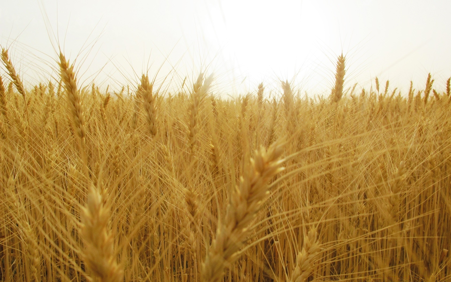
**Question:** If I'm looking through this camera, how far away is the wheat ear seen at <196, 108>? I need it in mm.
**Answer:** 293 mm.

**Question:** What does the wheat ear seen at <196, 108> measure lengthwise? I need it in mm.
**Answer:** 85 mm.

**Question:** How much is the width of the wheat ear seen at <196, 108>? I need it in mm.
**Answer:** 12 mm.

